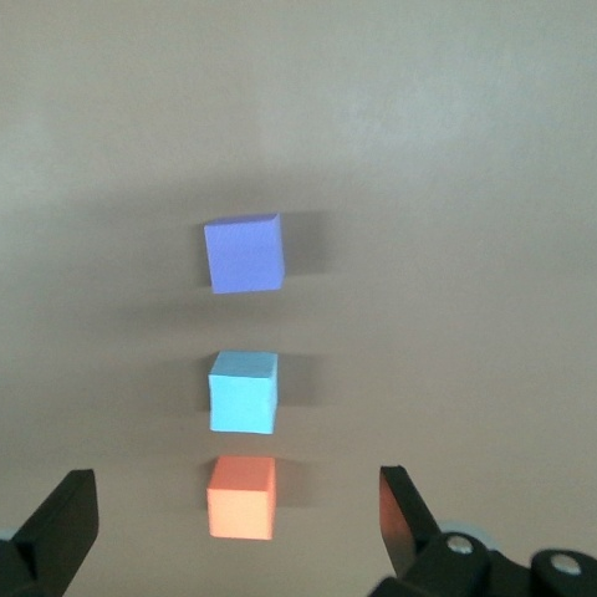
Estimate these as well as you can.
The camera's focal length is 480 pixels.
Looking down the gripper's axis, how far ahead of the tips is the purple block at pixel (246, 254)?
25.7cm
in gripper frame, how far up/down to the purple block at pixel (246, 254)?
7.0cm up
